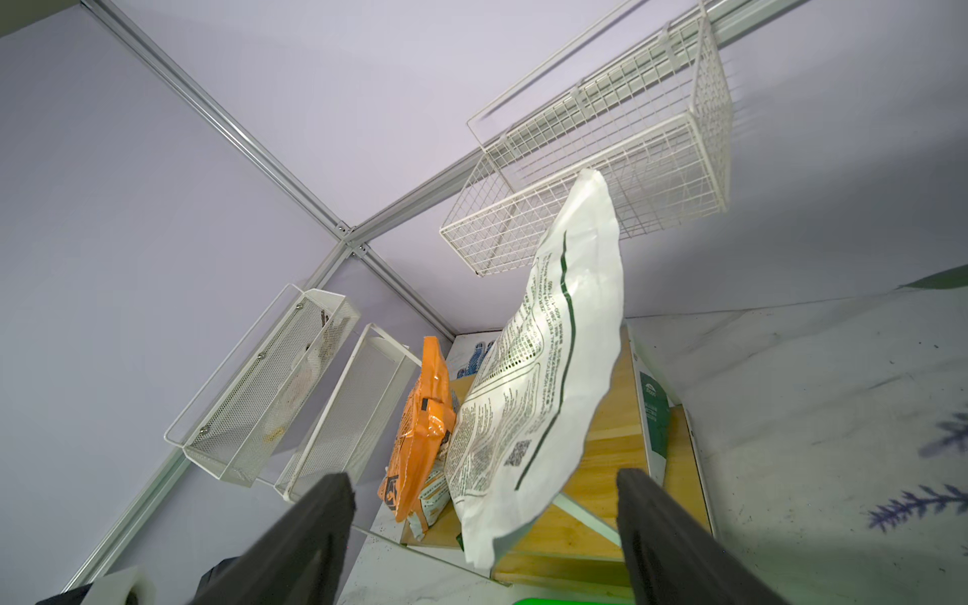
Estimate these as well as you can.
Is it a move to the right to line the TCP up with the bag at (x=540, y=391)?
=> yes
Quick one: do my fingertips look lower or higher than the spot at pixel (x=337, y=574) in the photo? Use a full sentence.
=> In the photo, the fingertips appear higher than the spot at pixel (x=337, y=574).
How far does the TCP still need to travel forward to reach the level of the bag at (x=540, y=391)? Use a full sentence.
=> In the pointing direction, the distance still to close between the jaws and the bag at (x=540, y=391) is 74 millimeters.
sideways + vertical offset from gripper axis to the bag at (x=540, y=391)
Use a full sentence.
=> The alignment correction needed for the bag at (x=540, y=391) in the gripper frame is 31 millimeters right and 32 millimeters down.
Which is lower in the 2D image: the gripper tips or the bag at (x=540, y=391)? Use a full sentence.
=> The gripper tips are lower in the 2D image.
